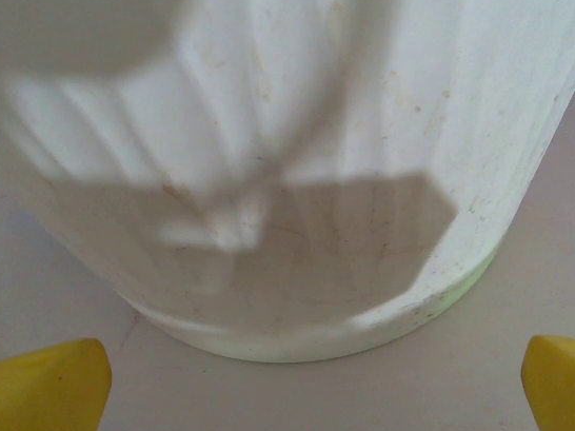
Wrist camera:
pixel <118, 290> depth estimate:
0.138 m
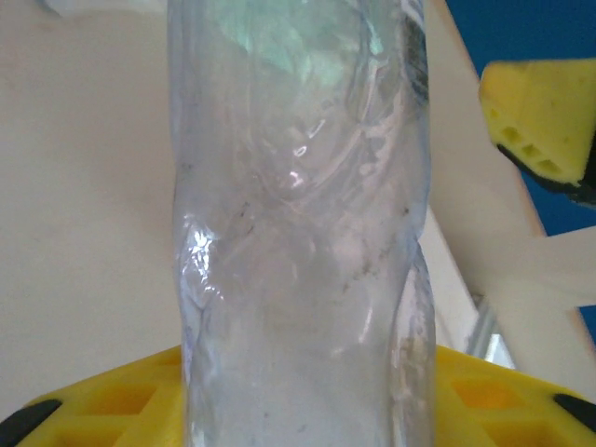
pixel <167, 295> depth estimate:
0.236 m
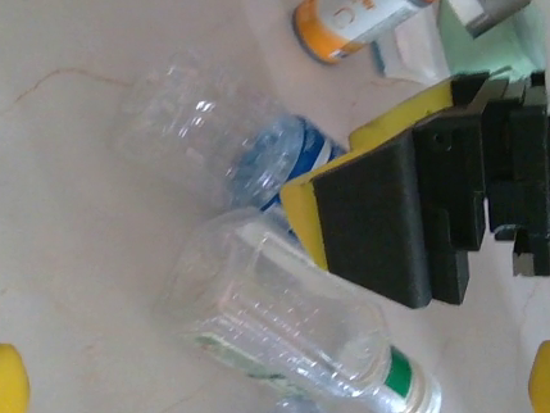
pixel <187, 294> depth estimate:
0.239 m
